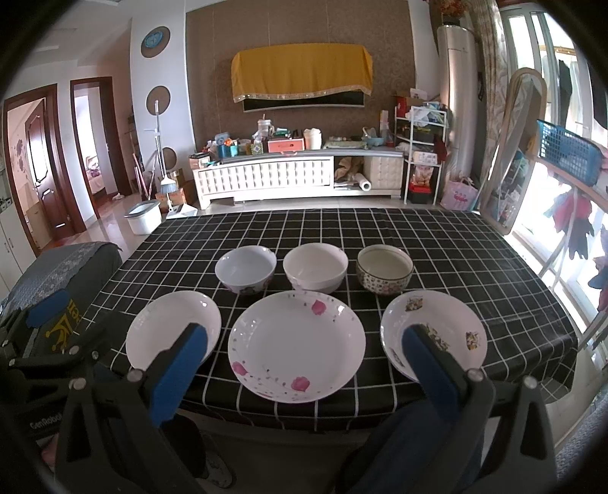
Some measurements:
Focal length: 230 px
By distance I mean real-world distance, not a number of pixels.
pixel (288,129) distance from pixel (412,136) = 1061 mm
farther one between pixel (379,417) and the table at (475,243) = the table at (475,243)
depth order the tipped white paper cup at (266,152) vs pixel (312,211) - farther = not in view
